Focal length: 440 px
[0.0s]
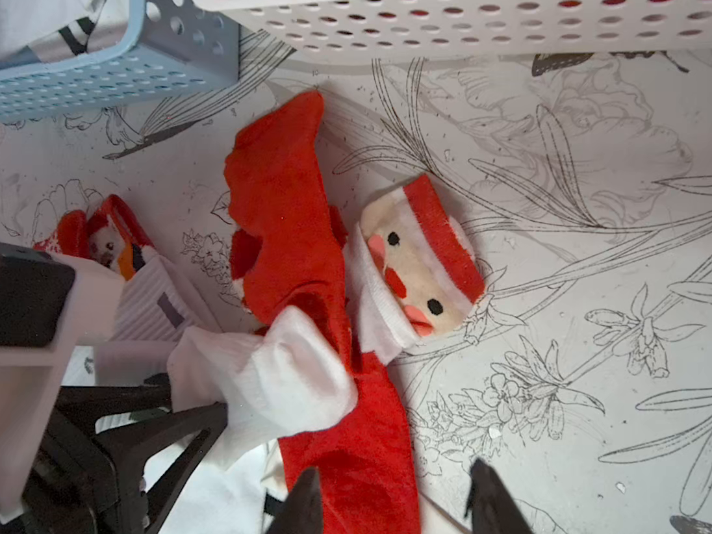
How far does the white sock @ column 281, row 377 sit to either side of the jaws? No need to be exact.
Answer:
left by 6 centimetres
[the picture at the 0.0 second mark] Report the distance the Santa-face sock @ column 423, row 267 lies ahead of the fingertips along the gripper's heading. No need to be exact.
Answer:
about 13 centimetres
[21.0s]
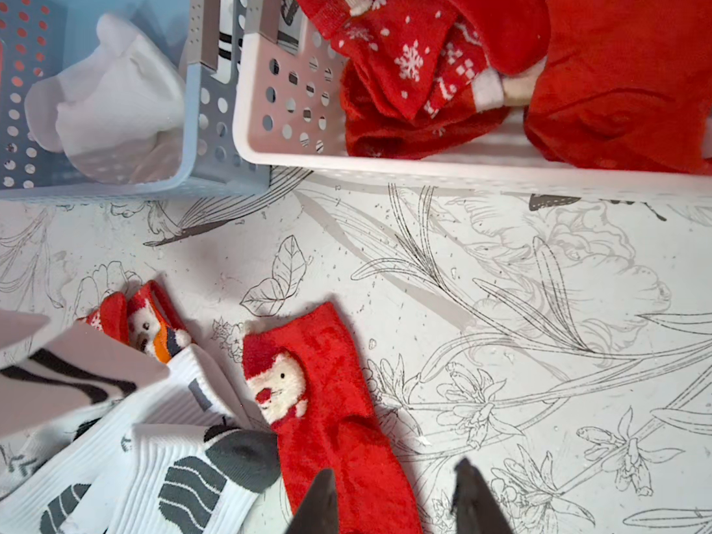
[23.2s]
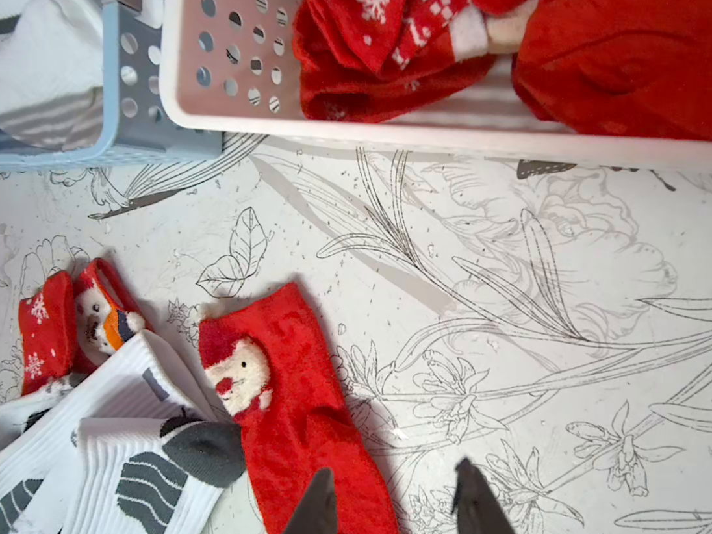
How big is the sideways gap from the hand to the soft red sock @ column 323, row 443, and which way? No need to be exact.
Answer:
left by 4 centimetres
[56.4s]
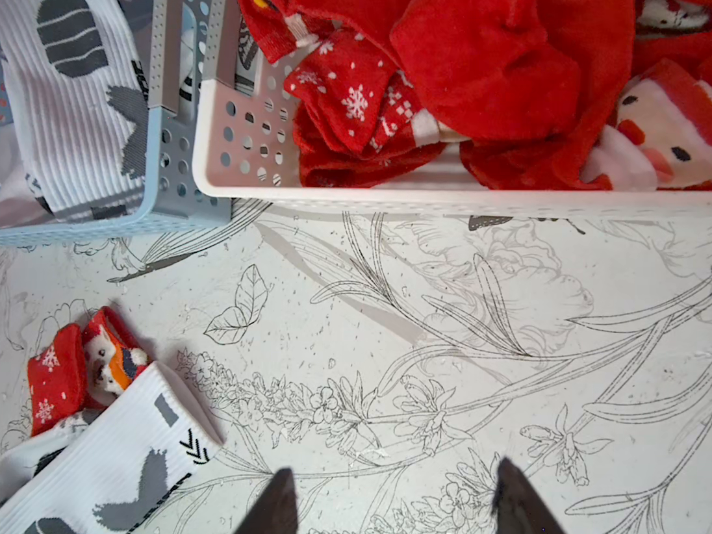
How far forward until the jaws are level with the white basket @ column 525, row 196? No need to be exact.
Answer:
about 11 centimetres
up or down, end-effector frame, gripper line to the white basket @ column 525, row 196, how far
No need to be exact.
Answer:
up by 2 centimetres
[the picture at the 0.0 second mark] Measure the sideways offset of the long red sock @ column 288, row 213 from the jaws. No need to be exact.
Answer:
left by 6 centimetres
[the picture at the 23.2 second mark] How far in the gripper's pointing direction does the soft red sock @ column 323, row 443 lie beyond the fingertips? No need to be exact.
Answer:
about 11 centimetres
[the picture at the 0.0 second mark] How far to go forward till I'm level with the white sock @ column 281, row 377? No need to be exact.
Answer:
about 11 centimetres
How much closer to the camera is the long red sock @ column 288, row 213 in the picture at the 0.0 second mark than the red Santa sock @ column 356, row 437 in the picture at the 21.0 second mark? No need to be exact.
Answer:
5 centimetres
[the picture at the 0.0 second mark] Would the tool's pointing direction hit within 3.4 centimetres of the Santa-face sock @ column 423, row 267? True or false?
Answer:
true
